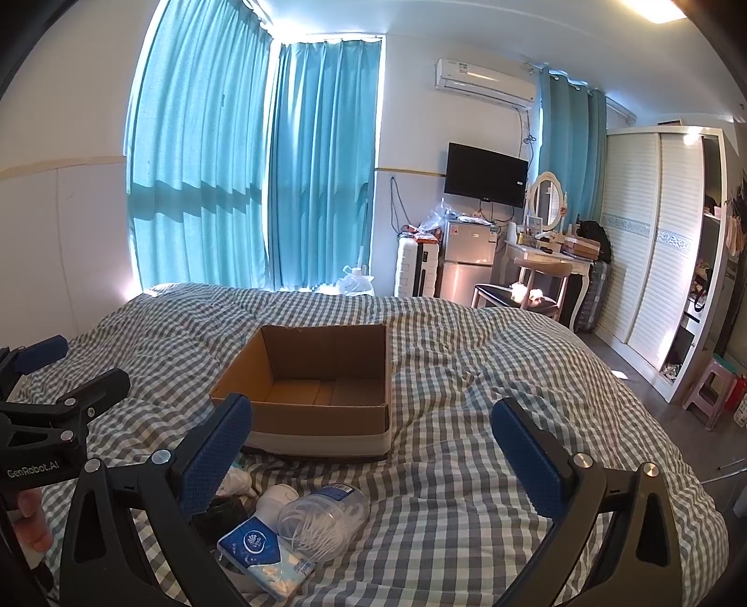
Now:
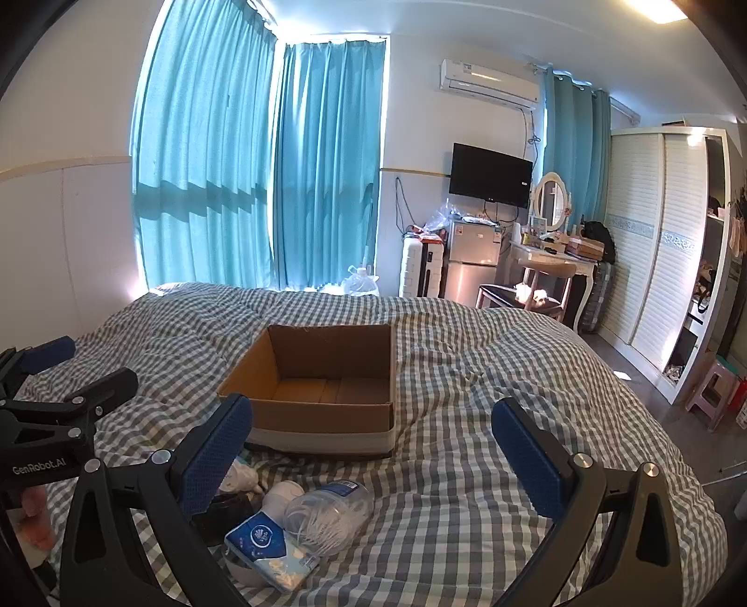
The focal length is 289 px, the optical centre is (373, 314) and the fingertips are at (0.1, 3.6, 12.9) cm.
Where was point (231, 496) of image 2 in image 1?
[224, 500]
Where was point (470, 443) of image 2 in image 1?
[468, 444]
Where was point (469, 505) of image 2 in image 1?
[468, 509]
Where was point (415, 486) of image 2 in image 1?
[412, 489]
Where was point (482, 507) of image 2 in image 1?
[480, 510]
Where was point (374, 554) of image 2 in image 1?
[370, 560]
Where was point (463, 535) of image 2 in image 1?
[462, 540]
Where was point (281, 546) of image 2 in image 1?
[275, 551]
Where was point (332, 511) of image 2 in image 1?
[327, 516]
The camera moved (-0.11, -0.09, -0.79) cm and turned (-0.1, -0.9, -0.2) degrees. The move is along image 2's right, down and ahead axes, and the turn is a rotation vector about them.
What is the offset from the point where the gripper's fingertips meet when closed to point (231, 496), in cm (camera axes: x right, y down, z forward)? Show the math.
In image 1: (224, 500)
Lens distortion: too large to triangulate
Depth by eye ≈ 23.9 cm
Right of the camera ≈ -15.4 cm
Down from the camera ≈ 19.7 cm
Offset = (right, down, depth) − fingertips = (-15.4, 19.7, 23.9) − (0.1, 3.6, 12.9) = (-15.5, 16.1, 11.0) cm
Would closing now pinch that exact spot? no
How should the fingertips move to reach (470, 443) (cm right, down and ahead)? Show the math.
In image 1: (468, 444)
Lens distortion: too large to triangulate
Depth by eye ≈ 32.5 cm
Right of the camera ≈ 12.3 cm
Down from the camera ≈ 16.4 cm
Offset = (right, down, depth) − fingertips = (12.3, 16.4, 32.5) − (0.1, 3.6, 12.9) = (12.2, 12.8, 19.6) cm
Would closing now pinch that exact spot? no
